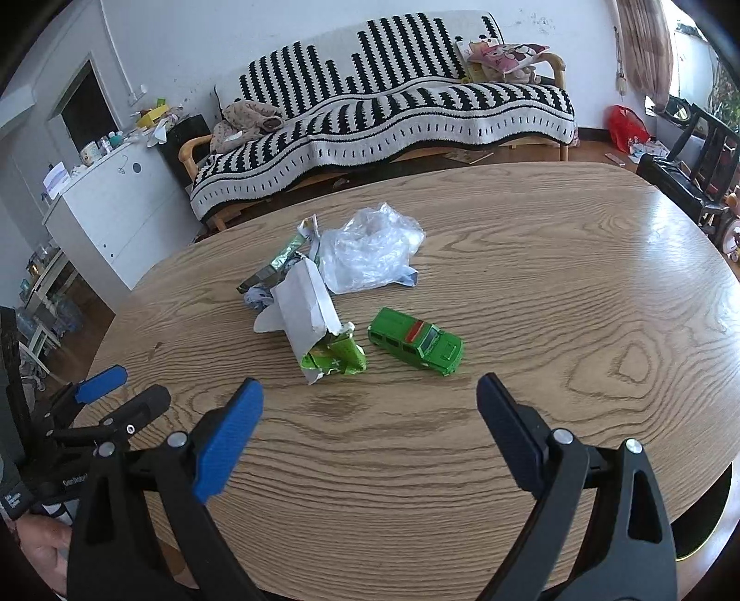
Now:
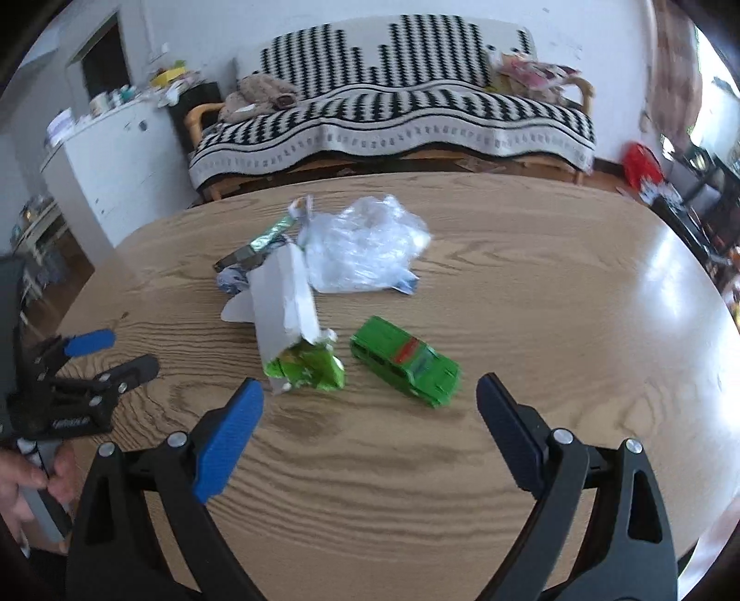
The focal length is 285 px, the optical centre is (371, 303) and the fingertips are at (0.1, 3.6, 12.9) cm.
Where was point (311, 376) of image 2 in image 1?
[338, 364]
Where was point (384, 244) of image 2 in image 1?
[384, 247]
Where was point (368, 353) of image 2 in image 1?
[384, 339]
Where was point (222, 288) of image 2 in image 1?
[250, 305]
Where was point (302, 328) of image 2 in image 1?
[327, 324]
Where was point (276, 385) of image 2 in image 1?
[311, 377]
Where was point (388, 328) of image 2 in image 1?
[397, 315]
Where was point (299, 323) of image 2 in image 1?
[323, 321]
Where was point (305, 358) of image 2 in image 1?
[332, 348]
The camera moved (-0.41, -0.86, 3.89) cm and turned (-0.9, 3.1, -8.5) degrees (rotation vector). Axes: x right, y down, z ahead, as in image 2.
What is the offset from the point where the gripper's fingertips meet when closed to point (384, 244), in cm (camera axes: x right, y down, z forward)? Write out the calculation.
In image 1: (384, 247)
Lens distortion: small
With the camera's turn undone = (384, 247) rotated by (0.9, -3.1, 8.5) degrees = (377, 244)
Disparity in x = 377 − 384 = -7 px, too small to triangulate
Depth by eye ≈ 20.6 cm
Right of the camera = (x − centre x) × depth ÷ focal length = (384 − 371) × 20.6 ÷ 285 = 0.9 cm
Down from the camera = (y − centre y) × depth ÷ focal length = (244 − 303) × 20.6 ÷ 285 = -4.3 cm
Offset = (right, down, depth) − fingertips = (0.9, -4.3, 20.6) − (0.1, 3.6, 12.9) = (0.8, -7.9, 7.7) cm
Would closing now pinch that exact spot? no
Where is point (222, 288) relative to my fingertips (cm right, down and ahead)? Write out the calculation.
In image 1: (250, 305)
Lens distortion: too large to triangulate
Depth by eye ≈ 24.2 cm
Right of the camera ≈ -14.0 cm
Down from the camera ≈ -1.5 cm
Offset = (right, down, depth) − fingertips = (-14.0, -1.5, 24.2) − (0.1, 3.6, 12.9) = (-14.1, -5.1, 11.3) cm
Would closing now pinch that exact spot? no
